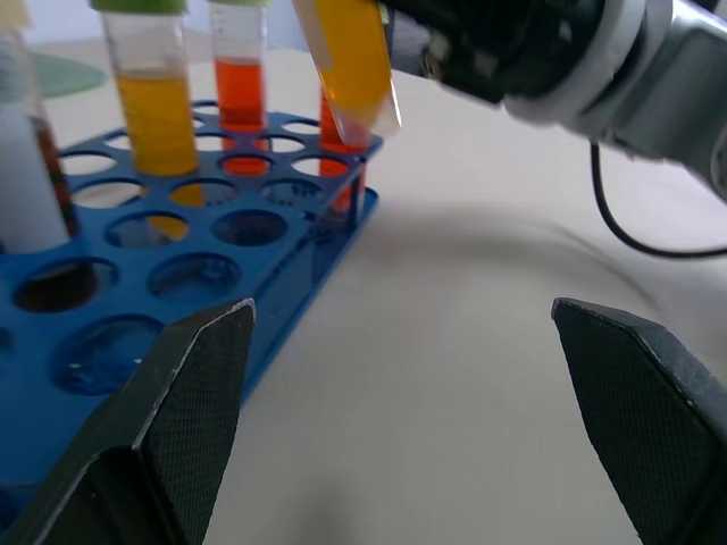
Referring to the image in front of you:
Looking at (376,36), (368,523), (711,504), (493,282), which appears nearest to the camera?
(711,504)

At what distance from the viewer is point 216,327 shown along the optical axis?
0.081m

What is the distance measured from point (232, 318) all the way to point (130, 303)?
6.2 cm

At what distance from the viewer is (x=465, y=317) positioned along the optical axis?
0.211m

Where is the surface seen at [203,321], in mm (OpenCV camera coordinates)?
(-28, 8, 79)

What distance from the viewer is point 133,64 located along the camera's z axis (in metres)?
0.180

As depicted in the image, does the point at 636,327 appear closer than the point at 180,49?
Yes

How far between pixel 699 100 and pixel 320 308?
0.596 feet

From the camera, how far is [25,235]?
0.148m

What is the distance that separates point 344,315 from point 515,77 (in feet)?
0.394

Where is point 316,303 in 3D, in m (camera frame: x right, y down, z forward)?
(-0.022, 0.013, 0.210)

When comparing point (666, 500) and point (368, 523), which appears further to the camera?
point (368, 523)

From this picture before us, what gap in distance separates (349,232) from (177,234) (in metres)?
0.105

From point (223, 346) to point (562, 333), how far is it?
72 millimetres

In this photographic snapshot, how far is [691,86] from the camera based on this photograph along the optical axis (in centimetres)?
17.6

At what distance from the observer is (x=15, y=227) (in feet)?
0.480

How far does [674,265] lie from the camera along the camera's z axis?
26.8 cm

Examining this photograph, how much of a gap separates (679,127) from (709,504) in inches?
7.20

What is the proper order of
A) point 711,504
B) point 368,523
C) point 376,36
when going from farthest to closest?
1. point 376,36
2. point 368,523
3. point 711,504

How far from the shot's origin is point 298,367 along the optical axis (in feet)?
0.579

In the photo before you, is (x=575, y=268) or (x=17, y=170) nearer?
(x=17, y=170)

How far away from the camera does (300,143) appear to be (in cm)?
25.5

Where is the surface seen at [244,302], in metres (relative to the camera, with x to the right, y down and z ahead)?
(-0.026, 0.006, 0.098)
